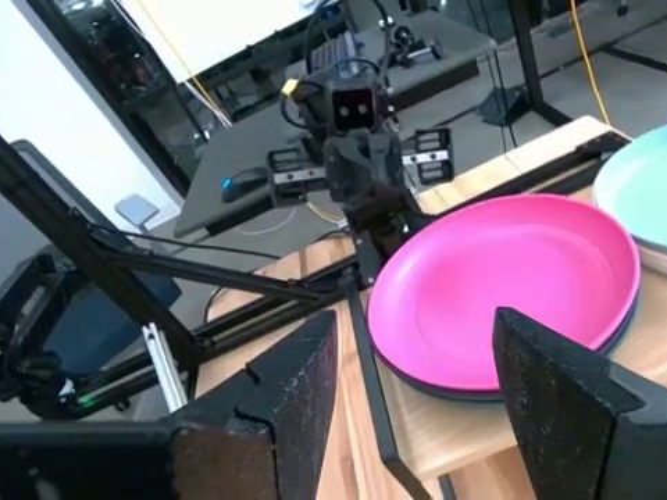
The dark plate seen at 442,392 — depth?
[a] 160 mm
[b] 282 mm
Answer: [b] 282 mm
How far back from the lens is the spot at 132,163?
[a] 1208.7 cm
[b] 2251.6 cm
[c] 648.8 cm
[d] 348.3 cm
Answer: [d] 348.3 cm
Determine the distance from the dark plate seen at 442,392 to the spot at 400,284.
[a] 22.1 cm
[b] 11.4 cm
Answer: [b] 11.4 cm
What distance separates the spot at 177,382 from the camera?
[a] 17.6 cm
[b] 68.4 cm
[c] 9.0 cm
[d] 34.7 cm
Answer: [b] 68.4 cm
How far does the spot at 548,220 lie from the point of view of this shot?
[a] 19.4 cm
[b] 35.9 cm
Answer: [b] 35.9 cm
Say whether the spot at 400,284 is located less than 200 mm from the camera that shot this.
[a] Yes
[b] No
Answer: [b] No
